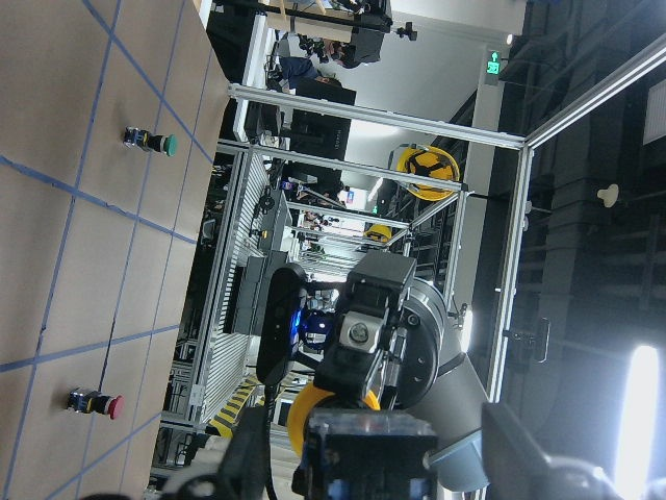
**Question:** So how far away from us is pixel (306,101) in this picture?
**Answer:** Somewhere near 132 centimetres.

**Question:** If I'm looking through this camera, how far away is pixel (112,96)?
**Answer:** I'd estimate 74 centimetres.

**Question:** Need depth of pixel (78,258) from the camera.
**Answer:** Pixel (78,258) sits about 73 centimetres away.

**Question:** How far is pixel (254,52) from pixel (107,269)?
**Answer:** It's about 127 centimetres.

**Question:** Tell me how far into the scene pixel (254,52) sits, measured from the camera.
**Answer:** Its depth is about 184 centimetres.

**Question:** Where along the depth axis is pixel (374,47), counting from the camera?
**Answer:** Approximately 192 centimetres.

